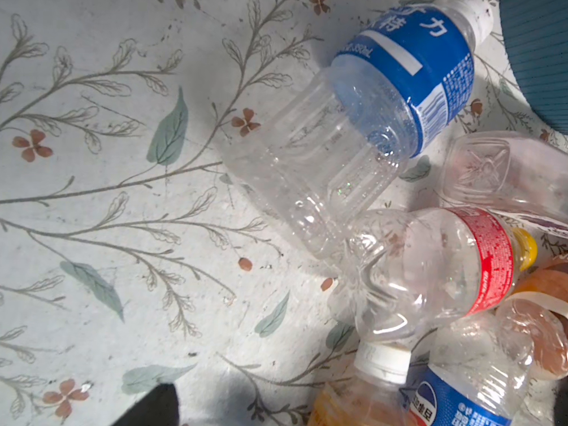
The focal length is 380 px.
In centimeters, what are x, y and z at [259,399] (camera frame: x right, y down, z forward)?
(-1.1, 9.6, 22.6)

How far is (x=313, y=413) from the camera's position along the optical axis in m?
0.214

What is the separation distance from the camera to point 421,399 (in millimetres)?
228

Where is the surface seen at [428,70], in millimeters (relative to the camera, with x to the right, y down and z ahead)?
(65, -61, 160)

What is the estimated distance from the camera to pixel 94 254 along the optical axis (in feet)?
0.640

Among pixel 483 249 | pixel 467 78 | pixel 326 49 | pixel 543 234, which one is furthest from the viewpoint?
pixel 543 234

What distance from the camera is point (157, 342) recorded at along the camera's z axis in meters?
0.207

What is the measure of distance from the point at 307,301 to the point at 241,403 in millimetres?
60

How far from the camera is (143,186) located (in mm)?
196

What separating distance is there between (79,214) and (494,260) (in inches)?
8.05

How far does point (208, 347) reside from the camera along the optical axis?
0.215 m

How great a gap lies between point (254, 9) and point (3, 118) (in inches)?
4.54

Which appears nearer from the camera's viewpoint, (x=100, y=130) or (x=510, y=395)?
(x=100, y=130)

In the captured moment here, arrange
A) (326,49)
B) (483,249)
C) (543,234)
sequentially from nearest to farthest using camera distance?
(483,249) → (326,49) → (543,234)

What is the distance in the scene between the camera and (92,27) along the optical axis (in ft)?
0.599

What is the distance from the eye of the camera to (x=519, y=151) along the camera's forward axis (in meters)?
0.190

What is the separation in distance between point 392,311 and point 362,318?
0.049 ft

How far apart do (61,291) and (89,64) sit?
0.093 metres

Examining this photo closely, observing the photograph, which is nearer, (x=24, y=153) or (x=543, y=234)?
(x=24, y=153)

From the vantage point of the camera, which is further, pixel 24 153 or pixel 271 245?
pixel 271 245

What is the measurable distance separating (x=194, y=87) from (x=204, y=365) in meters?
0.132

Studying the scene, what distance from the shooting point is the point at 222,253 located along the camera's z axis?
0.689ft

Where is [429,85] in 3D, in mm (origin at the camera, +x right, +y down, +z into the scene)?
(66, -54, 161)
